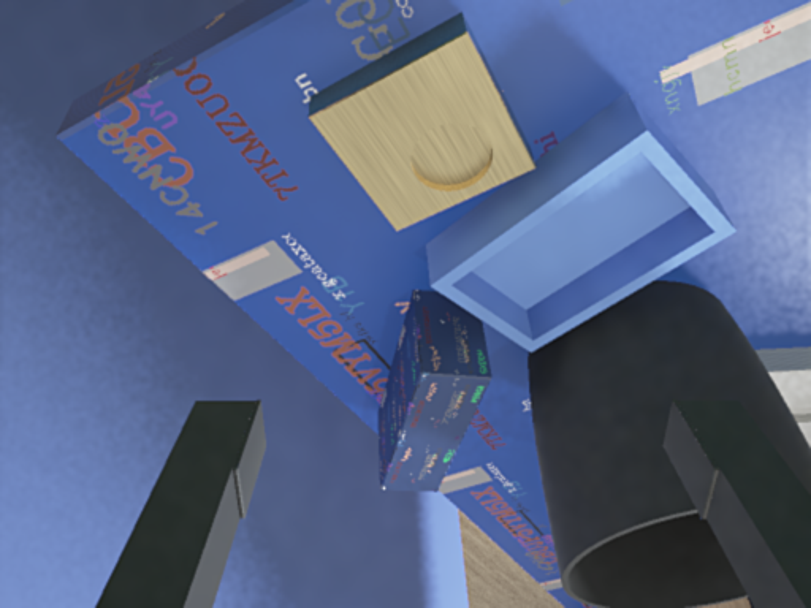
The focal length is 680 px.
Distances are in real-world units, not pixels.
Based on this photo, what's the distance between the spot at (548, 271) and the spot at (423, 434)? 10.4 centimeters
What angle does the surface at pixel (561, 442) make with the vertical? 2°
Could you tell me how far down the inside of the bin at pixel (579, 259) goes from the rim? 2.1 centimeters
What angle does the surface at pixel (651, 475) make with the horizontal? 90°
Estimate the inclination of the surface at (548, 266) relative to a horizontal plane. 0°
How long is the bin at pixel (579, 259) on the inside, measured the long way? 9.7 centimeters
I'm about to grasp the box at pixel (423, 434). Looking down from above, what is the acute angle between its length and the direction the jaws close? 79°
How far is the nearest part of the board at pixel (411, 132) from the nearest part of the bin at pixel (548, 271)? 0.8 centimeters
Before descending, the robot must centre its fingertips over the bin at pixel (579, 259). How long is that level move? 12.7 centimeters
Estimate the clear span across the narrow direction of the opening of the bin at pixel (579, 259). 6.1 centimeters
